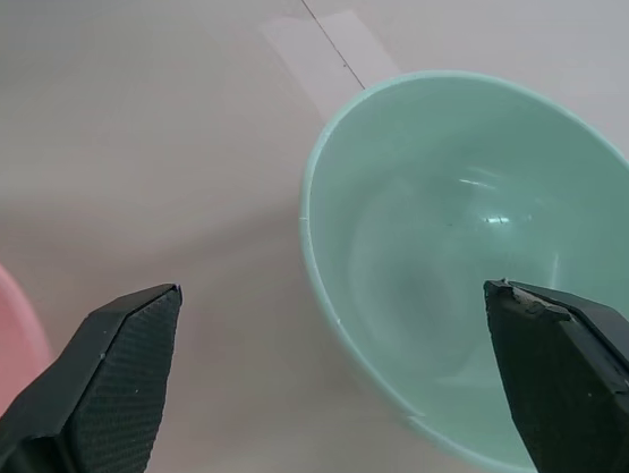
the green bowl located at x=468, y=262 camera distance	19.0 cm
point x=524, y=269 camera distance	19.1 cm
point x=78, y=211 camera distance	17.2 cm
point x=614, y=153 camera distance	17.7 cm
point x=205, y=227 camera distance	18.1 cm
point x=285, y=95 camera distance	22.4 cm
